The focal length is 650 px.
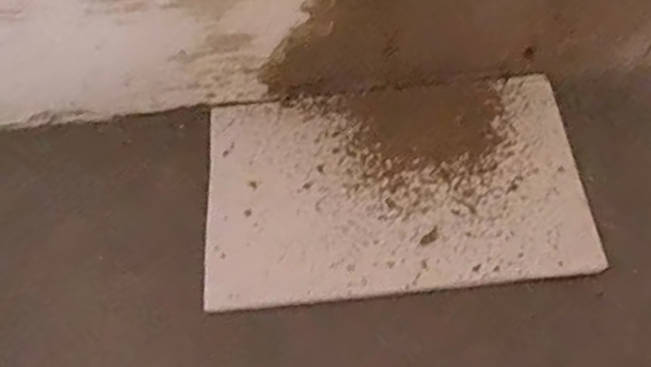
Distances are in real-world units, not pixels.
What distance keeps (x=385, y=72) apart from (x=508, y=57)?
0.120 metres

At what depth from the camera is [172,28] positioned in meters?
0.536

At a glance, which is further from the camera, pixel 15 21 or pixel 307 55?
pixel 307 55

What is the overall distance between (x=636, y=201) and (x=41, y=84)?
0.537 metres

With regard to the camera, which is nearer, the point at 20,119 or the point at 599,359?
the point at 599,359

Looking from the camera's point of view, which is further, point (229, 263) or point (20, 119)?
point (20, 119)

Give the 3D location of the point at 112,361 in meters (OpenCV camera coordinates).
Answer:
(-0.160, 0.134, 0.492)

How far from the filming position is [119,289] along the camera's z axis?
53.2cm

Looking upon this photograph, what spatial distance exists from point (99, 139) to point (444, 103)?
33.1cm

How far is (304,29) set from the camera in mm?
551

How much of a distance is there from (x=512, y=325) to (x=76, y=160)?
0.420m

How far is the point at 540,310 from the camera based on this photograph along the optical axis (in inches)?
20.67

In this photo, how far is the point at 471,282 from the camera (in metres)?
0.533

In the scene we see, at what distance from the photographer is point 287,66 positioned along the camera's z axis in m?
0.586

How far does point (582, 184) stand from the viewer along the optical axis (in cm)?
57.3

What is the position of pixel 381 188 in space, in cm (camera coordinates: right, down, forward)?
(5.1, 0.5, 58.0)

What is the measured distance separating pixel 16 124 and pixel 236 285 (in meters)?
0.274

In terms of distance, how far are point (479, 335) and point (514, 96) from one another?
0.775ft

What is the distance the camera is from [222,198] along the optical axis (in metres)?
0.581

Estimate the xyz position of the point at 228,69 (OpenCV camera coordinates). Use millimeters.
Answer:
(-88, -103, 588)

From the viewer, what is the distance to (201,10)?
0.520m
